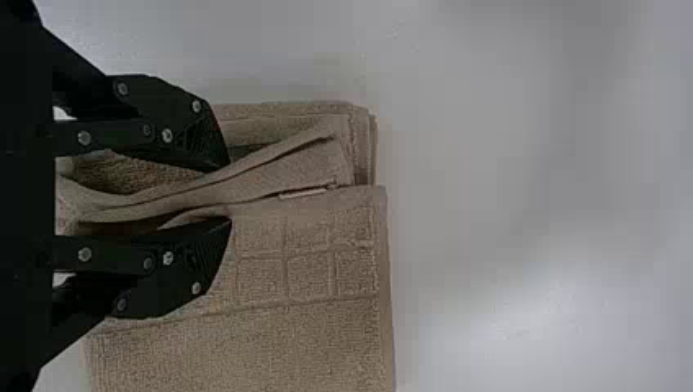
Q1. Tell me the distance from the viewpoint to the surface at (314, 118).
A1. Roughly 23.1 centimetres.

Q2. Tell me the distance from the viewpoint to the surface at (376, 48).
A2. Roughly 25.9 centimetres.

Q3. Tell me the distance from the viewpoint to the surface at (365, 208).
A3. Roughly 23.4 centimetres.

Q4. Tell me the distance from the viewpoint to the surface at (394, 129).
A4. Roughly 26.5 centimetres.

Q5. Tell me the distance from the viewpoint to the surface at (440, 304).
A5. Roughly 28.2 centimetres.

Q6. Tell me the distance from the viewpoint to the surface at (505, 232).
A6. Roughly 28.9 centimetres.

